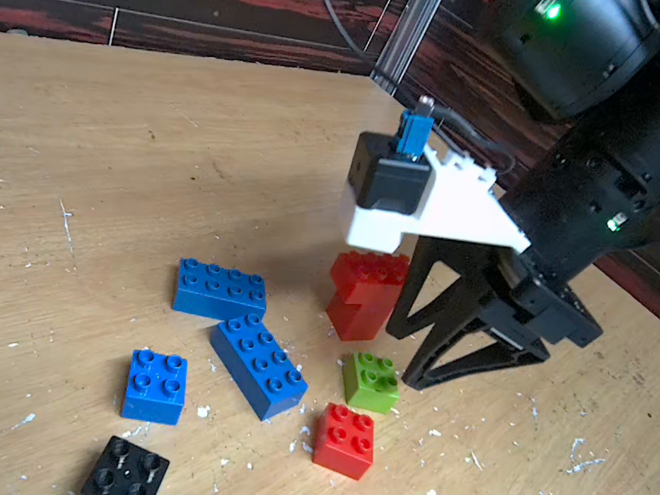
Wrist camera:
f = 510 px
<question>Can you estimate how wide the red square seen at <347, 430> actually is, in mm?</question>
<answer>34 mm</answer>
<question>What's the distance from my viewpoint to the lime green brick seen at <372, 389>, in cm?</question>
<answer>33.9 cm</answer>
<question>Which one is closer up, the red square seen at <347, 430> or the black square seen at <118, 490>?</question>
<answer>The black square</answer>
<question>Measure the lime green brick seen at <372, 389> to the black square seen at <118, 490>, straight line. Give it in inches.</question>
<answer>6.9 in</answer>
